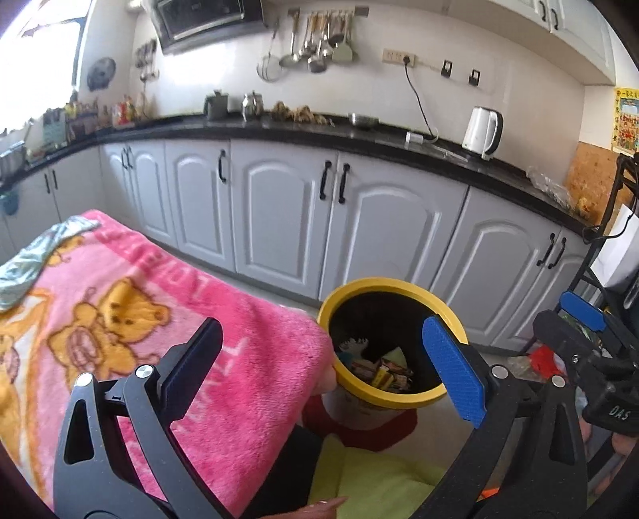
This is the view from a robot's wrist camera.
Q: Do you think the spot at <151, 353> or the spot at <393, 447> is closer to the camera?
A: the spot at <151, 353>
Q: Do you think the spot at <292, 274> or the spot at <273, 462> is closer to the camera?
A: the spot at <273, 462>
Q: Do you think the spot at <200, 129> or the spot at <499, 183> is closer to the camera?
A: the spot at <499, 183>
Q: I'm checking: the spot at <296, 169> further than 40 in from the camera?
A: no
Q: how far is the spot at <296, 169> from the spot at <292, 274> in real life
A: about 16.7 in
